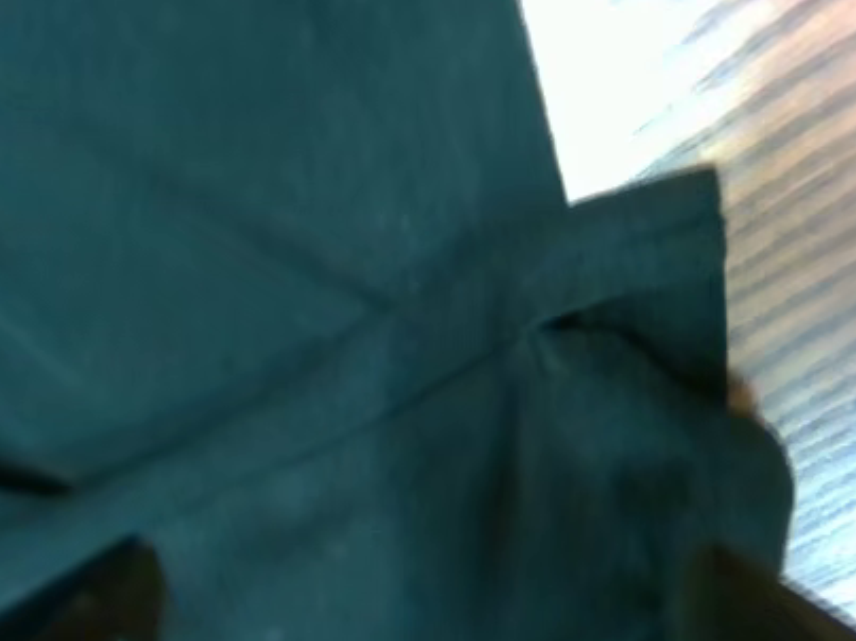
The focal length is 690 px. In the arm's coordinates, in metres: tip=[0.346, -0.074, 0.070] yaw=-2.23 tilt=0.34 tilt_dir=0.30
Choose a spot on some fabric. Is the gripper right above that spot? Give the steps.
Fabric: pixel (192, 296)
Where the gripper would land: (507, 399)
Error right in the image ~ -0.086 m
Error up in the image ~ 0.019 m
Image right, in the arm's axes = (cos(yaw), sin(yaw)) = (cos(-2.23), sin(-2.23)) = (-0.612, -0.790)
Image up, in the arm's axes = (-sin(yaw), cos(yaw)) = (0.790, -0.612)
Move = error right * image right + error up * image up = -0.086 * (-0.612, -0.790) + 0.019 * (0.790, -0.612) = (0.068, 0.056) m
Target = tip + move = (0.346, -0.074) + (0.068, 0.056) = (0.414, -0.018) m
Distance to move = sqrt(0.068**2 + 0.056**2) = 0.088 m
Lined up (within 0.02 m)? 0.088 >= 0.02, so no
